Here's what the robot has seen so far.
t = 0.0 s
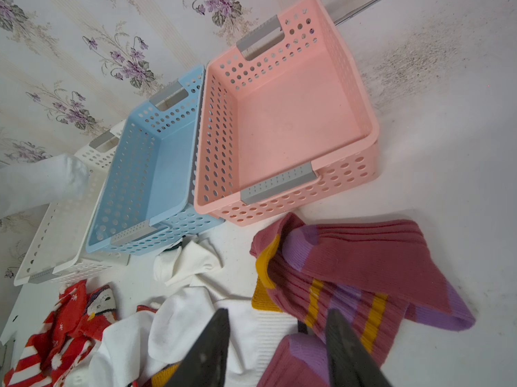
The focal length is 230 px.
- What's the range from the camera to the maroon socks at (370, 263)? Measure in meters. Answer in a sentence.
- The distance between the lens and the maroon socks at (370, 263) is 0.199m.
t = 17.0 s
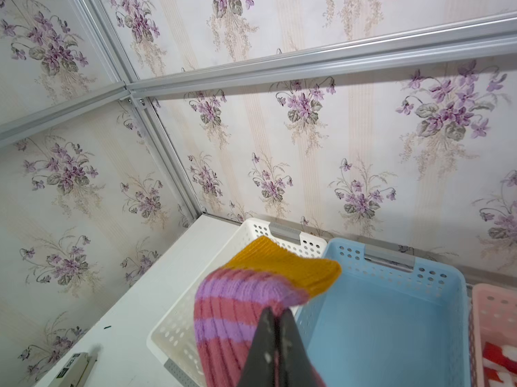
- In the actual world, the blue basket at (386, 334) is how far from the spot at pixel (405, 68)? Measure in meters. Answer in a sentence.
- Taking depth into account, the blue basket at (386, 334) and the spot at pixel (405, 68) are 0.386m apart.
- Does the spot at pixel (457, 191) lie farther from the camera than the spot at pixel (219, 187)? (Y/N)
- N
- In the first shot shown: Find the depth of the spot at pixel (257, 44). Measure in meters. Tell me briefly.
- The scene depth at the spot at pixel (257, 44) is 0.403m.
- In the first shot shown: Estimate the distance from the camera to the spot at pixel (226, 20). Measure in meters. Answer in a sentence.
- Measured from the camera, the spot at pixel (226, 20) is 0.451m away.
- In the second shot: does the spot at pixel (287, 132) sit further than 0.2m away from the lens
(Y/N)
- Y
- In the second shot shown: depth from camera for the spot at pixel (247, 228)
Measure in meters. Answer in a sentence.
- Along the camera's viewing axis, the spot at pixel (247, 228) is 0.563m out.
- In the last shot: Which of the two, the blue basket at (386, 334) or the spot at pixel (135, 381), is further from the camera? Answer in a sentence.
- Between the blue basket at (386, 334) and the spot at pixel (135, 381), the greater distance from the camera belongs to the spot at pixel (135, 381).
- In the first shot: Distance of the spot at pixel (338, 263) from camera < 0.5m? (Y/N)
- Y
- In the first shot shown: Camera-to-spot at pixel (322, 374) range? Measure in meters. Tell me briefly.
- The depth of the spot at pixel (322, 374) is 0.197m.
